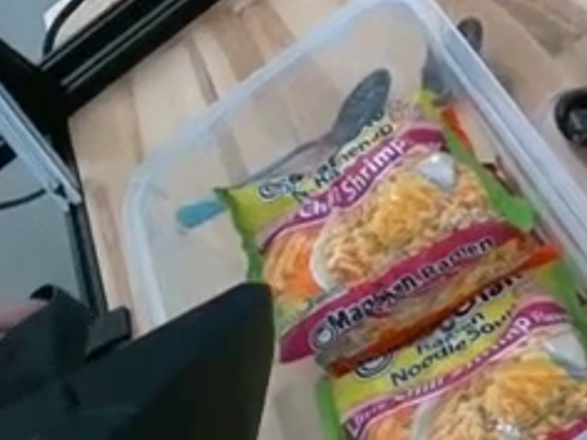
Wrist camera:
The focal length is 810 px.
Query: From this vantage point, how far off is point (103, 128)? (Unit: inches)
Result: Approximately 29.5 in.
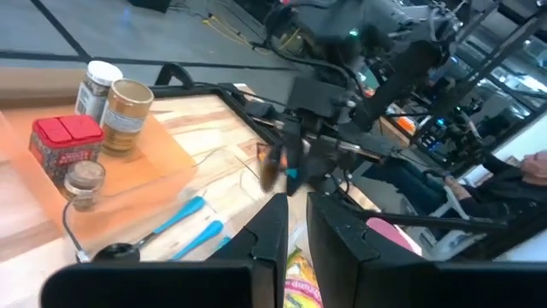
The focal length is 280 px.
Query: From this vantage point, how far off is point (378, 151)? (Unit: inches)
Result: Approximately 12.2 in.
